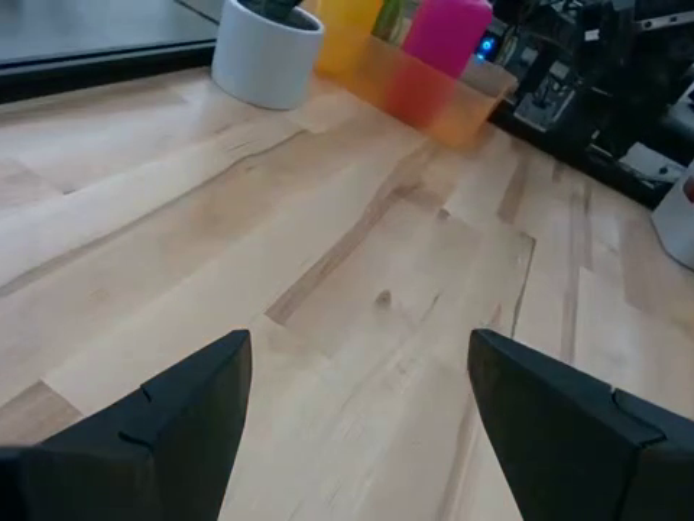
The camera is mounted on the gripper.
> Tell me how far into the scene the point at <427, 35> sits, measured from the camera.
51.0 centimeters
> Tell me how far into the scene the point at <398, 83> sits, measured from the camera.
52.9 centimeters
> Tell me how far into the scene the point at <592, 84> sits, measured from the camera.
61.6 centimeters
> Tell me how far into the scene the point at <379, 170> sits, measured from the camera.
42.9 centimeters
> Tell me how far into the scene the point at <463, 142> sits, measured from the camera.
53.9 centimeters
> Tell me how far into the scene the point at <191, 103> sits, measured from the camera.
39.1 centimeters
